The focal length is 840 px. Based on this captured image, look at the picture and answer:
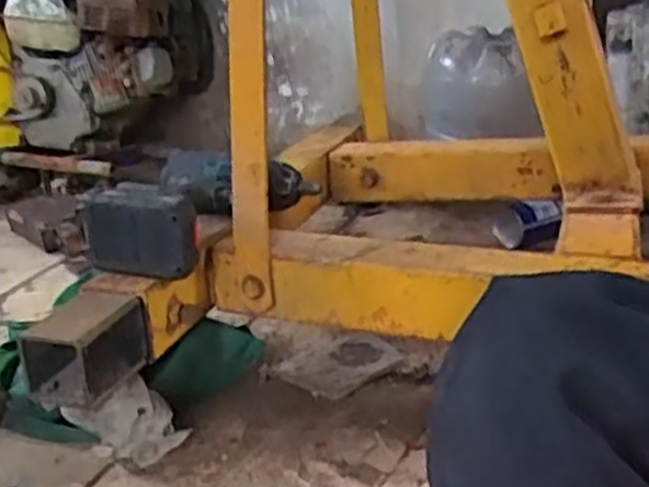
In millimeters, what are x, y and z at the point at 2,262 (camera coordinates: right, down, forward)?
(-507, 30, 1299)

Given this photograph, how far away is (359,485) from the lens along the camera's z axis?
734 millimetres

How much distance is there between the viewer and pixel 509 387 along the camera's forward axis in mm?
443

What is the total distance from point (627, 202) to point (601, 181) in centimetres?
3.5

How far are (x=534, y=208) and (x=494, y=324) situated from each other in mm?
777

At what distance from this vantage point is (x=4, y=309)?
3.708 feet

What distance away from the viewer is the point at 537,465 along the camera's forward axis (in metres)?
0.421

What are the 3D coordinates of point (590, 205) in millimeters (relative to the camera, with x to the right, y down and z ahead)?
(272, -39, 875)

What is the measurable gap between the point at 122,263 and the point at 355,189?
49.4cm

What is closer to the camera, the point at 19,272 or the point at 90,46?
the point at 19,272

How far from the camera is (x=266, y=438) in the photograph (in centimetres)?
81.5

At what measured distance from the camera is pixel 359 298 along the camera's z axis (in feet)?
2.588

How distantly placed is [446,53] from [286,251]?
0.655 meters

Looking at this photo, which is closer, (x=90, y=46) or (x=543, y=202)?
(x=543, y=202)

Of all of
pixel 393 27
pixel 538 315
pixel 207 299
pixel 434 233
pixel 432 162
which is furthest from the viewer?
pixel 393 27

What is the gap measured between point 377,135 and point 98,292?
60.6 cm

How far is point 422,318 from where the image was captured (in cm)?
77.8

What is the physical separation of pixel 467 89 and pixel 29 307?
2.411ft

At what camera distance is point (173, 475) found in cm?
75.7

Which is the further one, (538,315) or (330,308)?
(330,308)

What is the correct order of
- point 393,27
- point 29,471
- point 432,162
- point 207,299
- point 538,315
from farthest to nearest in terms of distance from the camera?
point 393,27, point 432,162, point 207,299, point 29,471, point 538,315

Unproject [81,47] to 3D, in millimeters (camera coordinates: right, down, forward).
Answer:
(-425, -343, 1451)

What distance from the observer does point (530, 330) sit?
433mm
